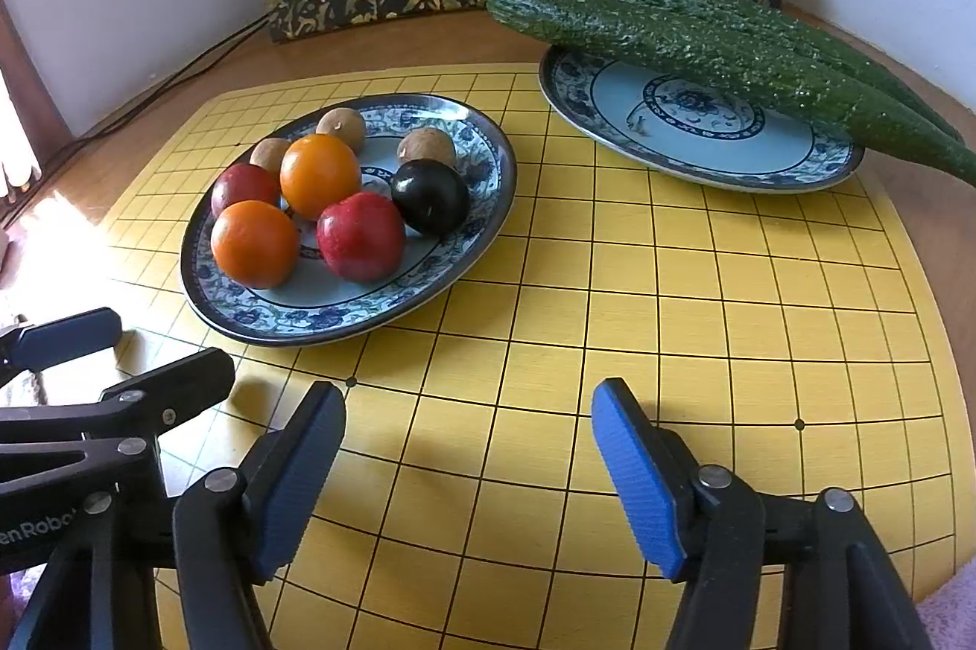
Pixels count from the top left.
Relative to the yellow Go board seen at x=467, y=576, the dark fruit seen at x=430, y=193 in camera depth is farther.
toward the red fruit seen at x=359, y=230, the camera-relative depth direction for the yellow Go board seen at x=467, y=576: farther
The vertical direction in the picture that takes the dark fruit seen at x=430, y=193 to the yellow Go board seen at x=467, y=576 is down.
